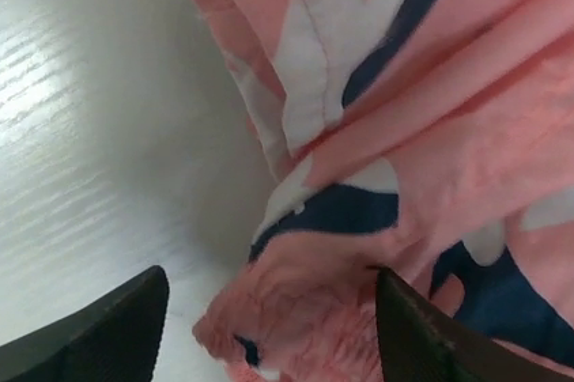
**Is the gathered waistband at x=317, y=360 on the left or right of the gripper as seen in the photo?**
right

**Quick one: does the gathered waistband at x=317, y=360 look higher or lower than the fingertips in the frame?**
lower

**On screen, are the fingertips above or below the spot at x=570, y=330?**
above

